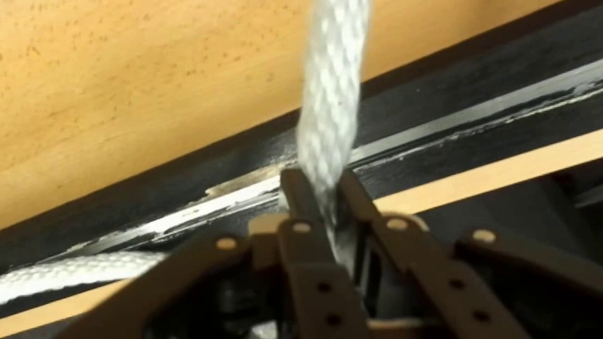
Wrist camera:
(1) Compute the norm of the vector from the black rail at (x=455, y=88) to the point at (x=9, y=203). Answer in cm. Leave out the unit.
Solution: 30.8
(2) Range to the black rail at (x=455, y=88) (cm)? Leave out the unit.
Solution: 22.8
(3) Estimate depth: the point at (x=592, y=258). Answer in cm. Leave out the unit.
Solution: 129.4
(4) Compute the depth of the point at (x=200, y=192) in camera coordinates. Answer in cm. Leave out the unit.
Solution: 26.7
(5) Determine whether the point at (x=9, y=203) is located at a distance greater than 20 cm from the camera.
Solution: yep
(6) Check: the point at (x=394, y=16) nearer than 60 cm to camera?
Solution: yep
